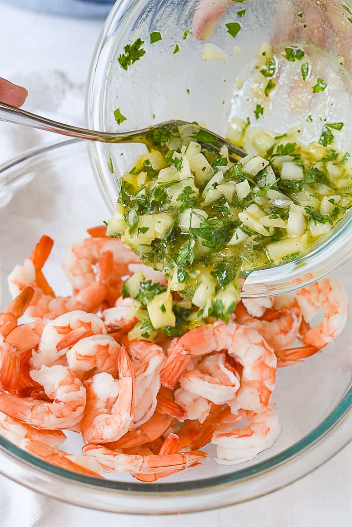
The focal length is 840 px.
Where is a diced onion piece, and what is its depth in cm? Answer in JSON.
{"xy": [284, 248], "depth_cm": 43.2}
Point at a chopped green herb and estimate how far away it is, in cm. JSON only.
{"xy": [132, 53], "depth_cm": 46.2}
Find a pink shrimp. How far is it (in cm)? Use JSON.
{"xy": [140, 460], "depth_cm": 40.4}
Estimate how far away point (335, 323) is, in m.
0.470
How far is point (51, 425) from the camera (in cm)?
41.4
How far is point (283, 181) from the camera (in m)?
0.460
